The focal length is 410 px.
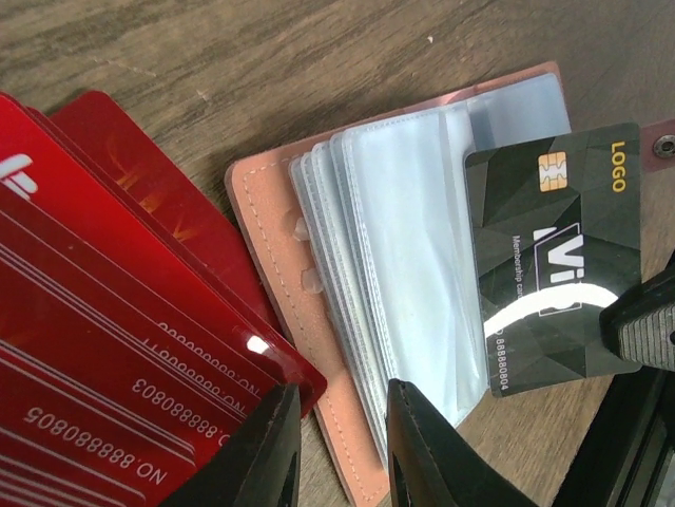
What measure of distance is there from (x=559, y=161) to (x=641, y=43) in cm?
17.7

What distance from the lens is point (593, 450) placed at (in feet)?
0.730

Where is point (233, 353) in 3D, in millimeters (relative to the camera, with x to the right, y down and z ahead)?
(-23, 20, 88)

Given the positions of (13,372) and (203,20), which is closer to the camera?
(13,372)

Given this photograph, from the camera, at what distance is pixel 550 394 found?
0.607ft

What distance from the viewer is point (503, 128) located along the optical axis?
0.144 meters

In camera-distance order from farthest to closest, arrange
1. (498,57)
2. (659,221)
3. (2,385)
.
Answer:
(659,221) > (498,57) > (2,385)

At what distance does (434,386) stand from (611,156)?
0.286 feet

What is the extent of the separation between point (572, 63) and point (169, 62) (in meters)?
0.182

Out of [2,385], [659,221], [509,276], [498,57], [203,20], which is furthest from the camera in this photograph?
[659,221]

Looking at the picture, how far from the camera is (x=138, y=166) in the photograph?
0.278 feet

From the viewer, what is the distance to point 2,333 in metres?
0.065

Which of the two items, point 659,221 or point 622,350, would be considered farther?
point 659,221

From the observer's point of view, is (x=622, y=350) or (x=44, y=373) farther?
(x=622, y=350)

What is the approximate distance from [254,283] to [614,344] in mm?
121

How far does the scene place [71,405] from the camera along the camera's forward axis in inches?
2.78

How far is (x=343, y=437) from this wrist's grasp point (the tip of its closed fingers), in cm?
2.4

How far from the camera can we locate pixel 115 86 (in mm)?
85

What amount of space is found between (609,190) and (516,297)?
43 mm

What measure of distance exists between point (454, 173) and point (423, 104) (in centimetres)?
2.7

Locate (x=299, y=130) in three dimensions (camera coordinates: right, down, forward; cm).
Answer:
(-1.1, -3.3, 10.9)

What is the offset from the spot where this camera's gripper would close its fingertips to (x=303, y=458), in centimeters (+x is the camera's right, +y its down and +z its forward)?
(-1.1, 2.0, 1.7)

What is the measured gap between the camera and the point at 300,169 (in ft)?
0.311

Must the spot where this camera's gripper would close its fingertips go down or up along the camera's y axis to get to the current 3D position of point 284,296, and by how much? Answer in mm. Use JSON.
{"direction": "up", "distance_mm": 25}

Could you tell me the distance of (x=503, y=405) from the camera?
165 mm

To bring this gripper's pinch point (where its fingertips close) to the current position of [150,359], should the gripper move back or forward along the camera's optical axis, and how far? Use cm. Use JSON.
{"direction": "back", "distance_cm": 1.7}

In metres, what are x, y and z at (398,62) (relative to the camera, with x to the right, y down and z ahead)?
(0.018, -0.061, 0.128)
